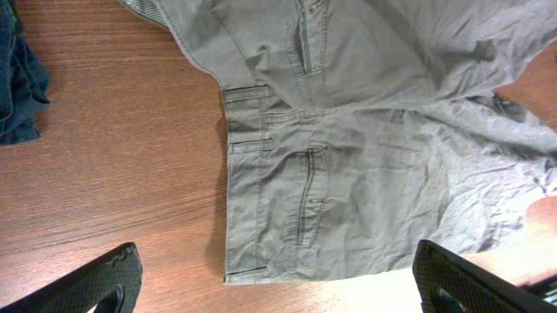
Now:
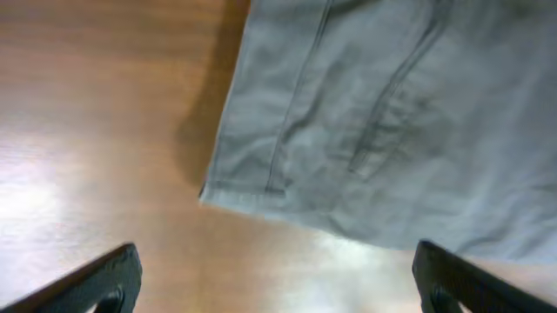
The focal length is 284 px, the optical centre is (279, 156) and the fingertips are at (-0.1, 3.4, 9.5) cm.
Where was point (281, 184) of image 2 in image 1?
[263, 263]
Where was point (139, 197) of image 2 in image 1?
[192, 291]
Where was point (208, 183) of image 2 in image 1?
[227, 274]
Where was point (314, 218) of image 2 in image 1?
[288, 276]
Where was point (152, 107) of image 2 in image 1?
[191, 244]
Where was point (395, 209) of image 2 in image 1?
[333, 256]
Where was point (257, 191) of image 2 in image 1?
[252, 270]
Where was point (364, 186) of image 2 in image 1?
[310, 250]
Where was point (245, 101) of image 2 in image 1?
[235, 230]
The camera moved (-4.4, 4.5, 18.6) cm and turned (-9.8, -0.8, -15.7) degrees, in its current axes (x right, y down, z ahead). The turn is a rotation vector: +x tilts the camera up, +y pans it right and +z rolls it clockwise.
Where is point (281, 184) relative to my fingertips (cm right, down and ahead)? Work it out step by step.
Same point in image 1: (263, 263)
Lens distortion: small
Corrected for the turn = (263, 263) rotated by (9.8, 0.8, 15.7) degrees = (247, 204)
Shift in x = 247 - 281 = -34 px
Pixels from centre = 247 - 279 = -32 px
Depth = (focal length * move right - pixels from centre * move ahead) / shift = (284 * (-4.4) - (-32) * 18.6) / (-34) = (-1249.6 - (-595.2)) / (-34) = -654.4 / (-34) = 19.2 cm
Right of the camera = (x - centre x) * depth / focal length = (281 - 279) * 19.2 / 284 = 0.1 cm
Down from the camera = (y - centre y) * depth / focal length = (184 - 156) * 19.2 / 284 = 1.9 cm
Offset = (right, down, depth) - fingertips = (0.1, 1.9, 19.2) - (-0.1, 3.4, 9.5) = (0.2, -1.5, 9.7) cm
Would the fingertips close on that exact spot? no
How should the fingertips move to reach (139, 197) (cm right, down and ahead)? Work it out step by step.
Same point in image 1: (192, 291)
Lens distortion: small
Corrected for the turn = (192, 291) rotated by (9.8, 0.8, 15.7) degrees = (176, 210)
Shift in x = 176 - 139 = 37 px
Pixels from centre = 176 - 279 = -103 px
Depth = (focal length * move right - pixels from centre * move ahead) / shift = (284 * (-4.4) - (-103) * 18.6) / 37 = (-1249.6 - (-1915.8)) / 37 = 666.2 / 37 = 18.0 cm
Right of the camera = (x - centre x) * depth / focal length = (139 - 279) * 18.0 / 284 = -8.9 cm
Down from the camera = (y - centre y) * depth / focal length = (197 - 156) * 18.0 / 284 = 2.6 cm
Offset = (right, down, depth) - fingertips = (-8.9, 2.6, 18.0) - (-0.1, 3.4, 9.5) = (-8.8, -0.8, 8.5) cm
Would the fingertips close on that exact spot? no
